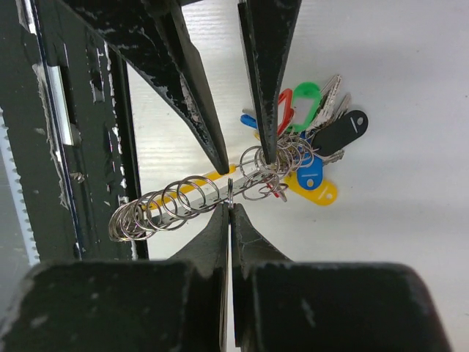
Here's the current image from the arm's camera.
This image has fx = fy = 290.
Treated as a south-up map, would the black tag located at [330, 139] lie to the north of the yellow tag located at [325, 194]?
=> no
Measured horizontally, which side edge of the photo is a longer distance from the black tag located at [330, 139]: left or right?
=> left
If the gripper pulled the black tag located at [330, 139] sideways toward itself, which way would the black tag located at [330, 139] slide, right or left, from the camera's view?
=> left
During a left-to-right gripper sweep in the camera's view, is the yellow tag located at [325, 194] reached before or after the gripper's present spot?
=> after
